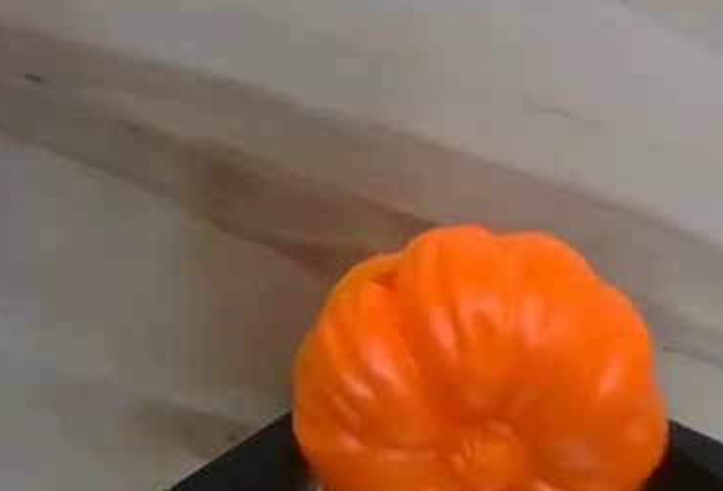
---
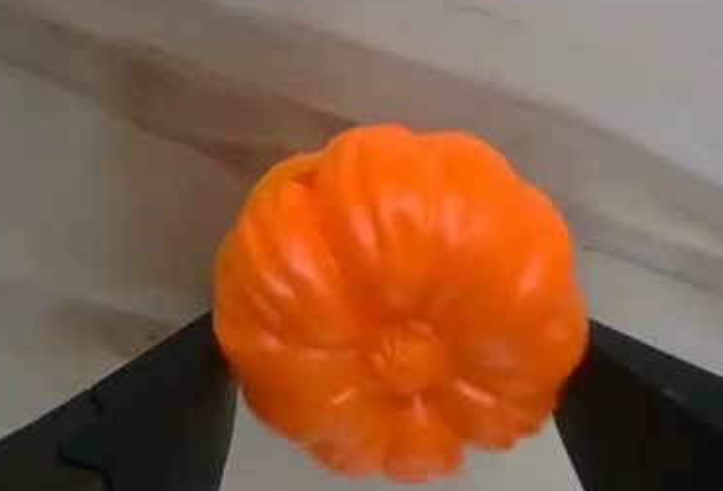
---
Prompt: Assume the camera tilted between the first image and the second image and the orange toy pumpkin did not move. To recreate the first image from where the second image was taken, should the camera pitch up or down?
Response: up

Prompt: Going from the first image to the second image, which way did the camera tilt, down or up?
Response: down

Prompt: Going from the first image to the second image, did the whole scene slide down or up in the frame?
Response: up

